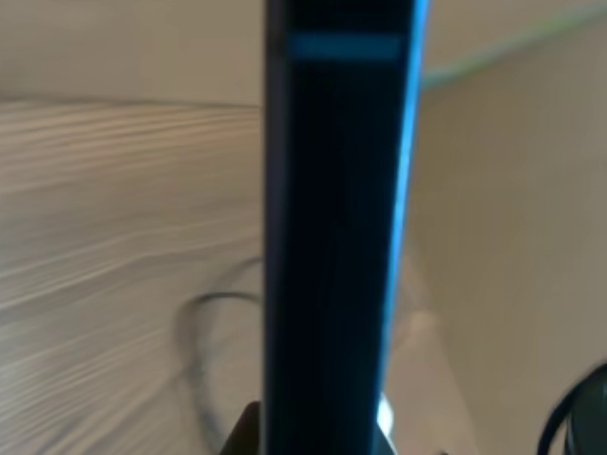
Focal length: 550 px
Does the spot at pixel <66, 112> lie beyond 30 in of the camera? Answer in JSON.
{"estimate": false}
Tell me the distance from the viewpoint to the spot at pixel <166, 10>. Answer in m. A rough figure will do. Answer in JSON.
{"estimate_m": 0.40}
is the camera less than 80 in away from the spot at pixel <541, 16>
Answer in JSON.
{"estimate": true}
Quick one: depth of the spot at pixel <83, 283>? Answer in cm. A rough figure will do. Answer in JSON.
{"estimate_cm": 44}
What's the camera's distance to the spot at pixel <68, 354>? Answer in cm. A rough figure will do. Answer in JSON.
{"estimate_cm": 41}
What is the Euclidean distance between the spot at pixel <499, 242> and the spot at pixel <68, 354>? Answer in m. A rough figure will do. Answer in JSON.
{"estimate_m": 0.77}
